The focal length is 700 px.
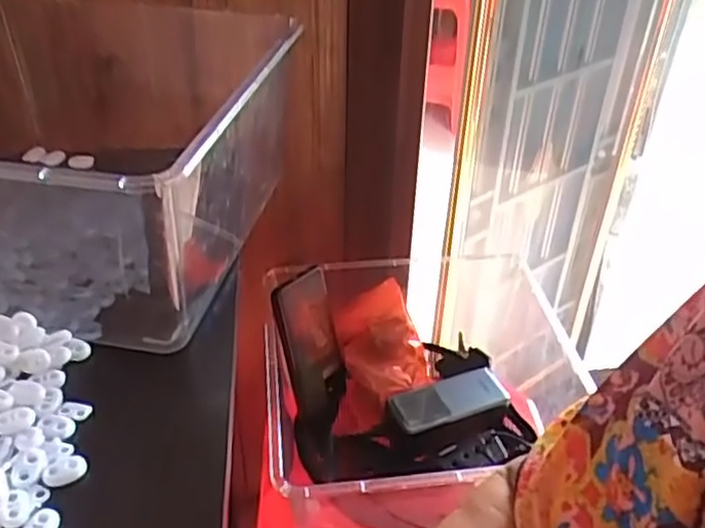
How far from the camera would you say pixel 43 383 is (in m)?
0.426

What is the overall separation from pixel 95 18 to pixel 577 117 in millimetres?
619

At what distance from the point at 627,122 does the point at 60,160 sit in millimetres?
787

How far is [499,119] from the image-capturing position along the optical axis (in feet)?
2.688

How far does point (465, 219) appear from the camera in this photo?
0.876m

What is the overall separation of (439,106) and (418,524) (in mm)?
1909

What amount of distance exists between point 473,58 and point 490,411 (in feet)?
1.251

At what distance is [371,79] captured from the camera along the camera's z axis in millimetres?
829

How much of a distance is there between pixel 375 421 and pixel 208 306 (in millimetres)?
342

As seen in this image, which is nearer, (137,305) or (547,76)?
(137,305)

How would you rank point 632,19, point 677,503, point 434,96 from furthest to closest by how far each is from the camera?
point 434,96
point 632,19
point 677,503

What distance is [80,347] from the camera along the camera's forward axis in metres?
0.454

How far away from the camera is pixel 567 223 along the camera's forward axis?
1068 millimetres

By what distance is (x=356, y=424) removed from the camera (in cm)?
78.7

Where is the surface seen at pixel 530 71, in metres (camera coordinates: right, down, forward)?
(0.212, -0.230, 0.830)

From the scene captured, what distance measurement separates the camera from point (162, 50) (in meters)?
0.687

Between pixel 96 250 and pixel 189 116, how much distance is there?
0.308 m

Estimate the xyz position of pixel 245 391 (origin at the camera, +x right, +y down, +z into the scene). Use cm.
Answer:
(-15.5, 18.5, 100.7)

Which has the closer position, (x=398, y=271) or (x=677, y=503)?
(x=677, y=503)

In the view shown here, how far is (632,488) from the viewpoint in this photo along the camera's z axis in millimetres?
258

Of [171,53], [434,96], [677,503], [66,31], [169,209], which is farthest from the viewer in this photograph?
[434,96]

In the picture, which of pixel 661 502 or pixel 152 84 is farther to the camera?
pixel 152 84

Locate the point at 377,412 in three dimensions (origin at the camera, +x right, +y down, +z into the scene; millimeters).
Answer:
(28, 166, 774)
